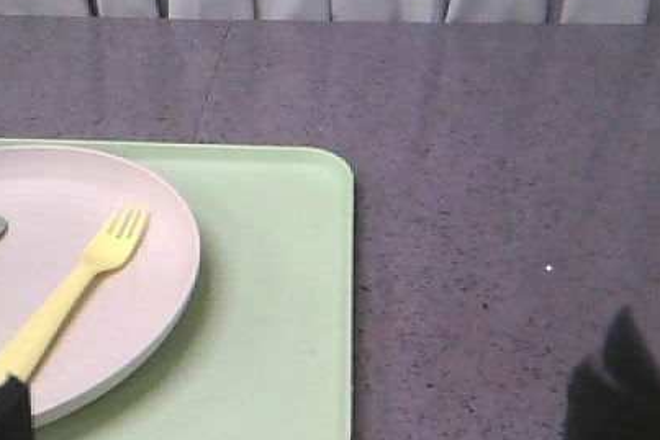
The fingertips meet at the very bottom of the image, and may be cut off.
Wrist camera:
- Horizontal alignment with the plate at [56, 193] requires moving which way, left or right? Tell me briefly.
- Should be left.
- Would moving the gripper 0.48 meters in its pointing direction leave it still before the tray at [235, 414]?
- No
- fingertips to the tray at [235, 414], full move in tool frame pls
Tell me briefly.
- Go 0.023 meters left, 0.149 meters down and 0.224 meters forward.
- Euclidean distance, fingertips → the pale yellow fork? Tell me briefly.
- It's 0.360 meters.
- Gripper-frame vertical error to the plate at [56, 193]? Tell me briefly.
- Go 0.092 meters down.
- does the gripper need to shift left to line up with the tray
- Yes
